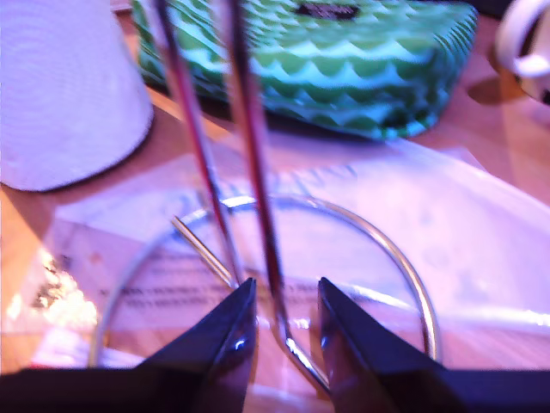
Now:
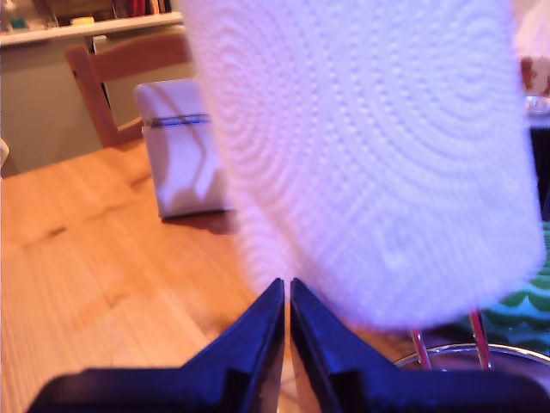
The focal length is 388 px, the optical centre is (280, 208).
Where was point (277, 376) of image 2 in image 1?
on the gripper
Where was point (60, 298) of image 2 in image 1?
out of view
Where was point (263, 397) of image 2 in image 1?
on the gripper
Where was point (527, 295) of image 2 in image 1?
[351, 62]
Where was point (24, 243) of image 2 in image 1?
out of view
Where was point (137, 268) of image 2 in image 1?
out of view
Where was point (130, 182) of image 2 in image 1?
out of view
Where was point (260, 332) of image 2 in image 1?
on the gripper
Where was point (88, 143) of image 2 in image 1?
out of view
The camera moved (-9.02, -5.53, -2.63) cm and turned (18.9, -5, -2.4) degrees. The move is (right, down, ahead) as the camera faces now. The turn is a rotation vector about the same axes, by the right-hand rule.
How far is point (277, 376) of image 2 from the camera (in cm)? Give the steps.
Match in image 1: it moves with the camera, so can't triangulate
Estimated depth ~ 10.9 cm
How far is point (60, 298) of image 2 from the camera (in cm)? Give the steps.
Match in image 1: out of view, so can't triangulate
Estimated depth ~ 35.0 cm
